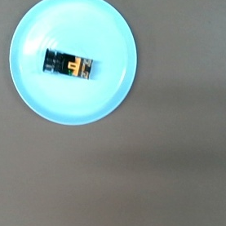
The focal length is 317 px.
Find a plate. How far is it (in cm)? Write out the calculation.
Location: (59, 104)
Edge pixels: (27, 12), (119, 104)
Apparent size = sqrt((119 - 27)^2 + (104 - 12)^2) = 130 px
Real size: about 18.7 cm
Distance from the camera = focal length * real size / apparent size = 317 * 18.7 / 130 = 45.6 cm
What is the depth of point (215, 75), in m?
0.477
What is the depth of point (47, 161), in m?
0.522
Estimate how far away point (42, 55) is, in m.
0.470
